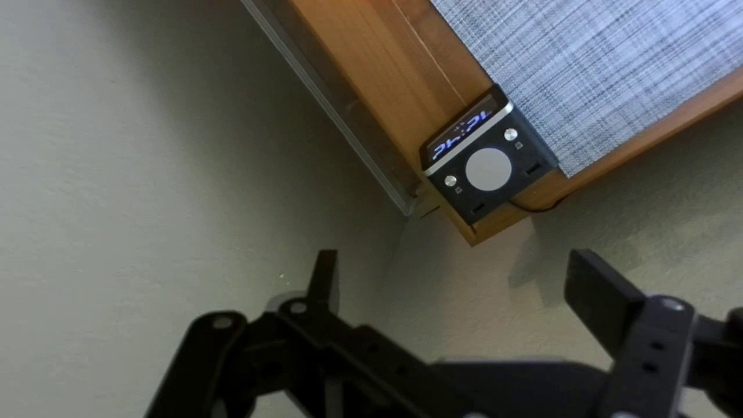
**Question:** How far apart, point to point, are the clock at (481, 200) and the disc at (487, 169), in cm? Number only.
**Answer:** 3.0

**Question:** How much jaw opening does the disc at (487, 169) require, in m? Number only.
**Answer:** 0.040

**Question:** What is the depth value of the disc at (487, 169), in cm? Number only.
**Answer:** 37.6

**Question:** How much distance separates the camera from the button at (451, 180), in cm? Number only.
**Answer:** 38.8

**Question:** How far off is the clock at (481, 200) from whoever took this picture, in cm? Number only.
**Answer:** 39.0

